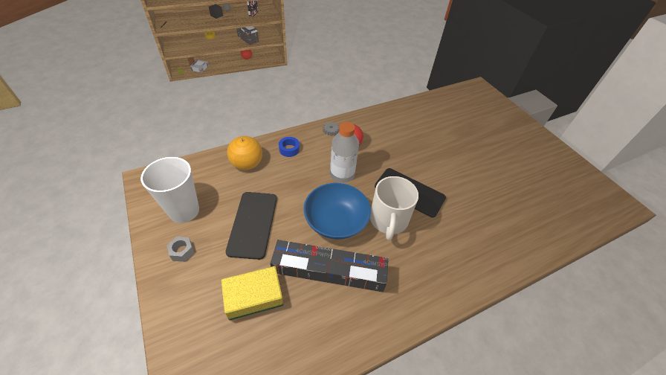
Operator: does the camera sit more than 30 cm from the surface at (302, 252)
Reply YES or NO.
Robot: YES.
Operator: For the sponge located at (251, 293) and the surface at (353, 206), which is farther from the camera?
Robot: The surface at (353, 206).
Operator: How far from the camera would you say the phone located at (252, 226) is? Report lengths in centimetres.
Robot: 66 cm.
